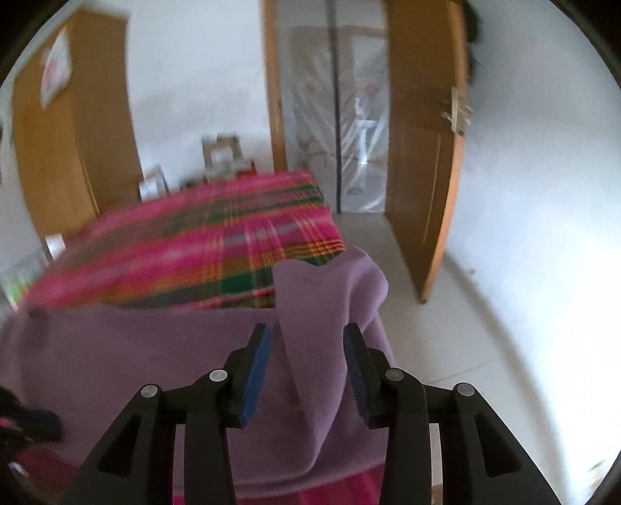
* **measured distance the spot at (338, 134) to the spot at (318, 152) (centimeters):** 20
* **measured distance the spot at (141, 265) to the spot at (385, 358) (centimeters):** 37
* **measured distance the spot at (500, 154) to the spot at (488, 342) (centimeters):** 87
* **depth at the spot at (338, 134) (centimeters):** 158
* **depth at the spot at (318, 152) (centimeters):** 166
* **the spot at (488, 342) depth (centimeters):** 86
